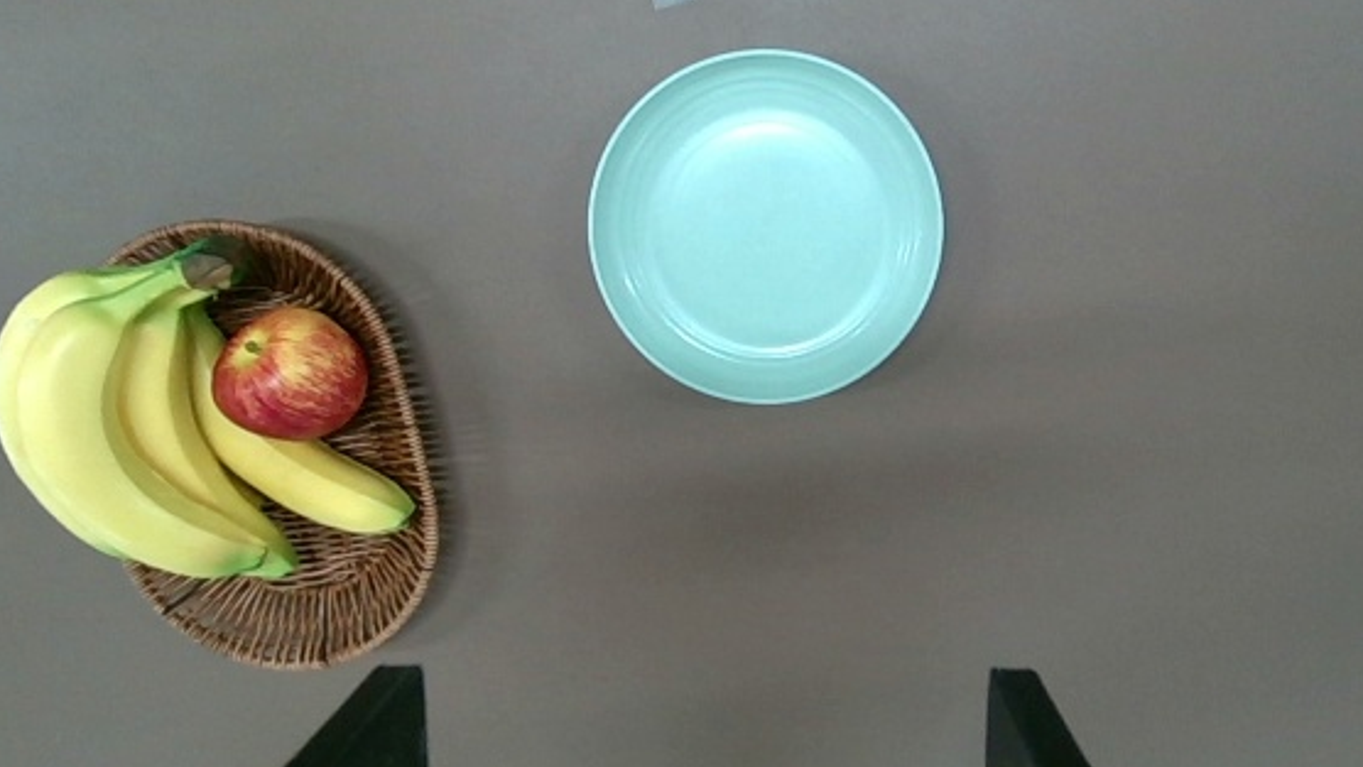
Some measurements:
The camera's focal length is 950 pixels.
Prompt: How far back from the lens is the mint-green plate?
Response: Around 545 mm.

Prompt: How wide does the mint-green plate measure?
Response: Just about 197 mm.

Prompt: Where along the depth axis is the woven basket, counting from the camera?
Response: 594 mm.

